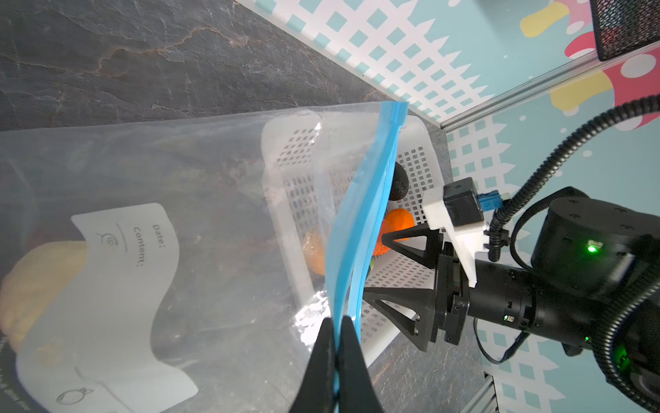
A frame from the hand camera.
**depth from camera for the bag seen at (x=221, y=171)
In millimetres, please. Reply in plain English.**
About 289 millimeters.

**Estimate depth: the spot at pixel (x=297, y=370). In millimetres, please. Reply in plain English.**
302 millimeters.

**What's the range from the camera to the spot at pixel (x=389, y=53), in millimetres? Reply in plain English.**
Around 513 millimeters.

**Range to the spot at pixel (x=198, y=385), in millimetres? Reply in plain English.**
That's 235 millimeters.

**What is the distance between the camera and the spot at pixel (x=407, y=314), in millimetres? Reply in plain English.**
The depth is 267 millimeters.

